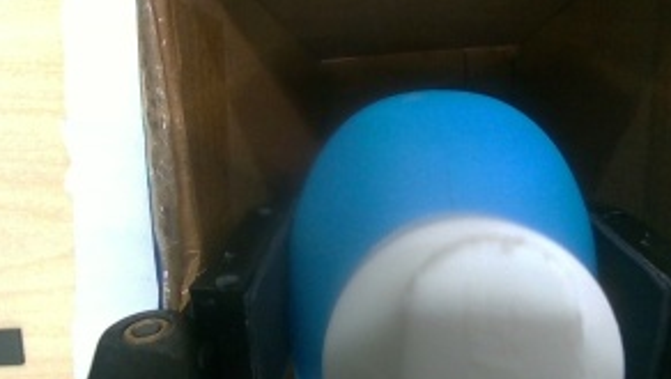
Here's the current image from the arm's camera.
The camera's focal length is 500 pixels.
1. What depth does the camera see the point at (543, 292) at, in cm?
The camera is 5.9 cm from the point at (543, 292).
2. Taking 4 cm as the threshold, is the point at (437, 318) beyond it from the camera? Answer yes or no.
Yes
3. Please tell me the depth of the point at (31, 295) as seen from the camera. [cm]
Approximately 30.7 cm.
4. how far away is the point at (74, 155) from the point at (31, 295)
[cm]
About 8.7 cm, straight-line.
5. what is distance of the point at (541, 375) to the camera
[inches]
That's 2.3 in.
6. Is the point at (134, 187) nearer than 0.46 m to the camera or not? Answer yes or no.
Yes
